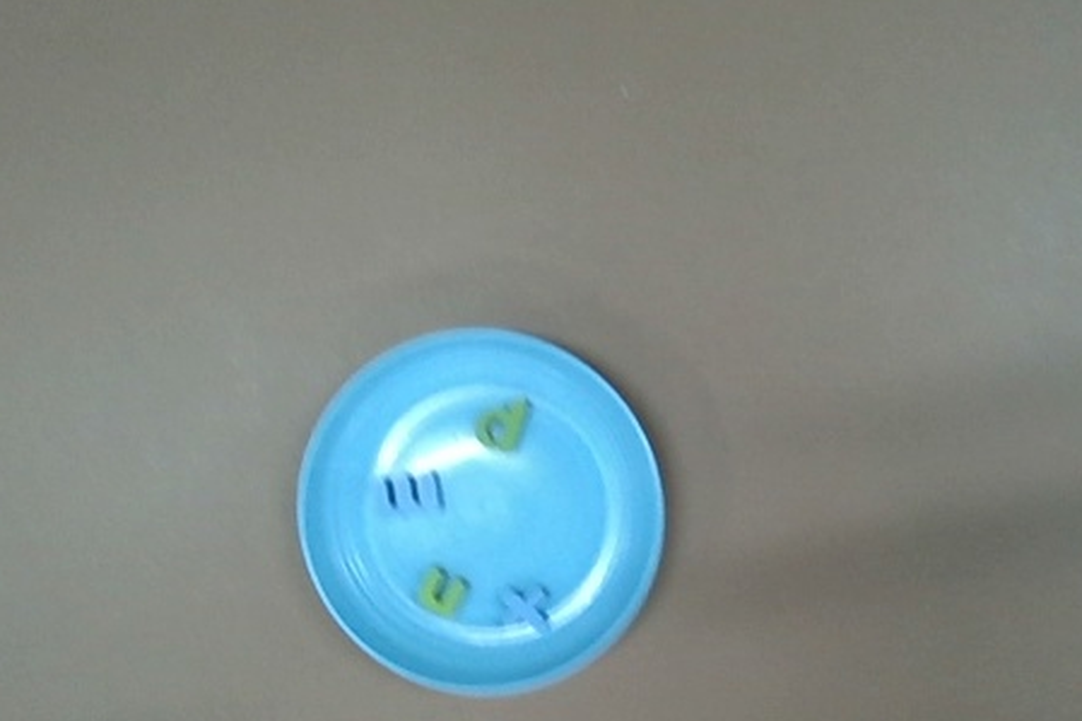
- Is the blue plate more than 100 millimetres in width? (yes/no)
- yes
- From where this photo was taken, how far away is the blue plate, in millimeters?
- approx. 531 millimetres
